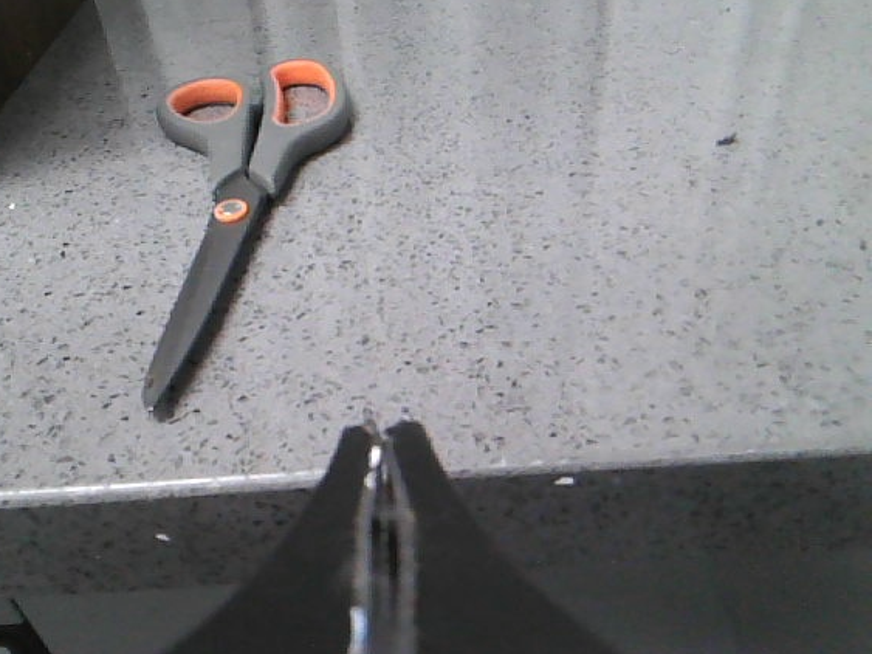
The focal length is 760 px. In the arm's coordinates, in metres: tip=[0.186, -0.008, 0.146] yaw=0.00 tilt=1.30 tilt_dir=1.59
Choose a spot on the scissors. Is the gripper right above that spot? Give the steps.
Scissors: pixel (247, 180)
Where the gripper would land: (410, 626)
Offset right in the image ≈ -0.047 m
Offset up in the image ≈ 0.156 m
Image right, in the arm's axes = (cos(yaw), sin(yaw)) = (cos(0.00), sin(0.00)) = (1.000, 0.000)
Image up, in the arm's axes = (-sin(yaw), cos(yaw)) = (0.000, 1.000)
Move = offset right × image right + offset up × image up = -0.047 × (1.000, 0.000) + 0.156 × (0.000, 1.000) = (-0.047, 0.156) m
Target = tip + move = (0.186, -0.008) + (-0.047, 0.156) = (0.139, 0.148) m
Length of the move = √((-0.047)² + 0.156²) = 0.163 m
Lined up (within 0.02 m)? 0.163 ≥ 0.02, so no
